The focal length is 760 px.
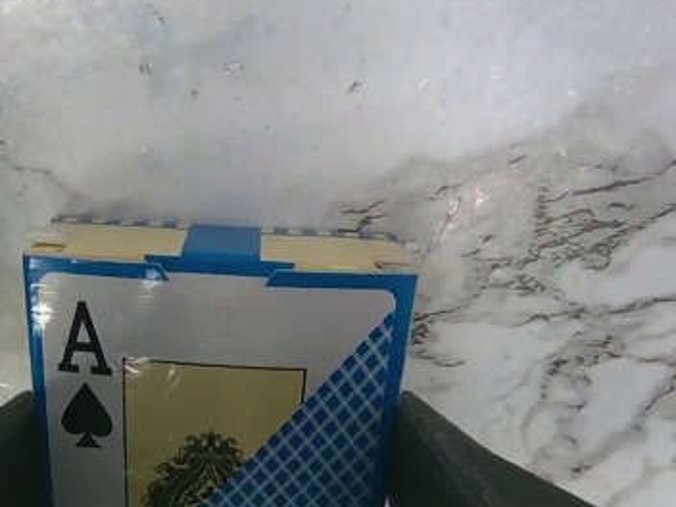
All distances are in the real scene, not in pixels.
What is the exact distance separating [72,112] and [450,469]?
0.089 metres

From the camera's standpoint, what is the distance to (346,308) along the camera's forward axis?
12.2 centimetres

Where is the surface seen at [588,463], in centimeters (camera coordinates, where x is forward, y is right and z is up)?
(16.5, 5.3, -4.5)

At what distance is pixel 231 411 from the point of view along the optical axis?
0.409 feet

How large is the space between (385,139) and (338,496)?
0.064m

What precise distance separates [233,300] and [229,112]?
0.037 metres

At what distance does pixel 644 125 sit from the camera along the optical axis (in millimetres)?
143

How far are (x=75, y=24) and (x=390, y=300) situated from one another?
0.072m

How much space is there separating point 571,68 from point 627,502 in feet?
0.311

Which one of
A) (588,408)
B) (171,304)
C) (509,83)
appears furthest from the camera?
(588,408)

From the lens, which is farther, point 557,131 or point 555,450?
point 555,450

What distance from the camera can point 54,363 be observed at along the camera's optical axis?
119 mm

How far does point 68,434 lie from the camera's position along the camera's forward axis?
4.84 inches

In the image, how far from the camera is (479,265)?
0.488ft

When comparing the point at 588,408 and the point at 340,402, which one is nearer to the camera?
the point at 340,402

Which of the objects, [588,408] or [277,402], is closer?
[277,402]

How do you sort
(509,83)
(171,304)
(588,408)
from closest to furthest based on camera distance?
(171,304)
(509,83)
(588,408)

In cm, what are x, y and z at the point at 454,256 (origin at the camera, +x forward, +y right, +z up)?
(14.8, 2.2, -0.1)

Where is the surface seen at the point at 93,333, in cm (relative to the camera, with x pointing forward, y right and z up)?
(11.8, -4.0, -1.3)

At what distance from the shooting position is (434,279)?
0.488 ft

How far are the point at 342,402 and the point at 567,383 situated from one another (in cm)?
5.6

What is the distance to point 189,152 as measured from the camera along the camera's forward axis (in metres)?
0.137

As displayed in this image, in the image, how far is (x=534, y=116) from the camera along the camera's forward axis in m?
0.141
